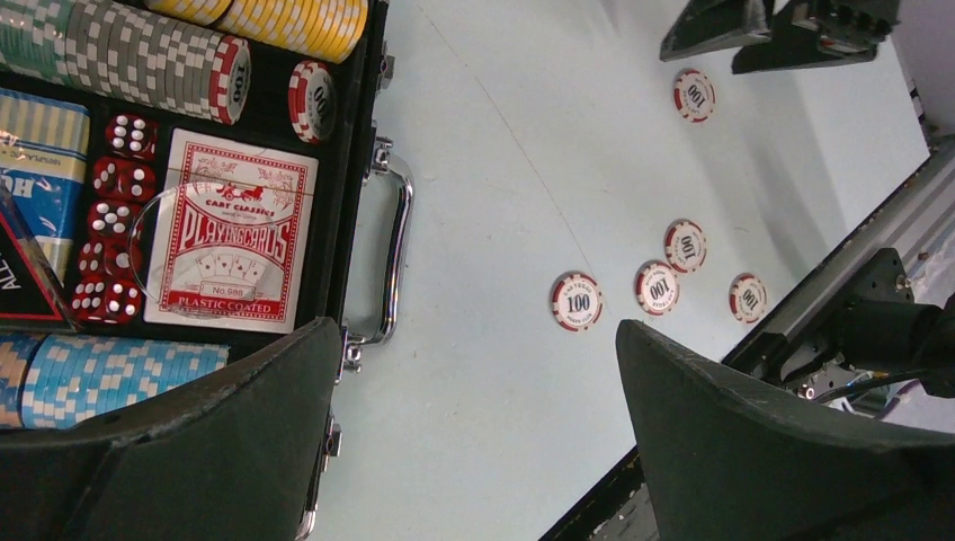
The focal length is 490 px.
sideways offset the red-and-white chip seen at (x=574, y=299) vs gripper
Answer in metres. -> About 0.068 meters right.
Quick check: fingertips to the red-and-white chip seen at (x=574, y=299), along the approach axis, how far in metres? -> Something like 0.117 meters.
